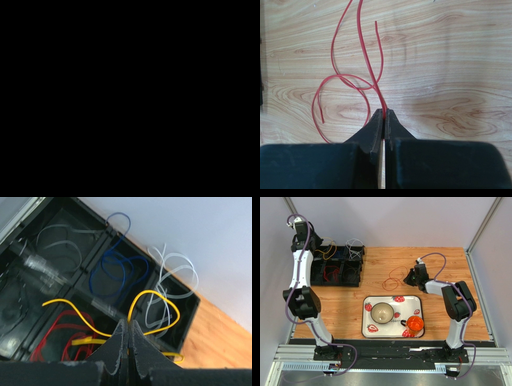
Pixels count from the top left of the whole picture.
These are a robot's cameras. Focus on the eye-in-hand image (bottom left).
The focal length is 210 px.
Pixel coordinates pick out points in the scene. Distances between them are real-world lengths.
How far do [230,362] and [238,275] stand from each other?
27.4 cm

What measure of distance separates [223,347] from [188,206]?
0.403 m

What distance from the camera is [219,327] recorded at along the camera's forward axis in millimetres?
569

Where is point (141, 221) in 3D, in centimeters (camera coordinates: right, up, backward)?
(3.2, 14.5, -43.4)

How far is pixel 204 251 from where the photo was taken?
1.377 ft

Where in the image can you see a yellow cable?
(153, 291)

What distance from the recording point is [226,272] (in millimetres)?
441

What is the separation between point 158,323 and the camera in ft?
1.588

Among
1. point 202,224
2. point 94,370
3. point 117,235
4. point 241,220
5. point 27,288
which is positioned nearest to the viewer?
point 94,370

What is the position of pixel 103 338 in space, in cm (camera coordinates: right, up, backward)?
(-4.6, -9.7, -42.5)

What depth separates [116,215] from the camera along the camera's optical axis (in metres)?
0.453

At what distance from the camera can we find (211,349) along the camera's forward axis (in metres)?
0.544

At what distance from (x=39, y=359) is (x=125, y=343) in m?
0.336

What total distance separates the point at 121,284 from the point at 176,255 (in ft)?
0.464

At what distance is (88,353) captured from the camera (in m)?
0.410

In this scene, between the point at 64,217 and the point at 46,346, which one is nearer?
the point at 46,346

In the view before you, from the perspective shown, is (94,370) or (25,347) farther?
(25,347)

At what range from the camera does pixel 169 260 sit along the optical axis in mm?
501
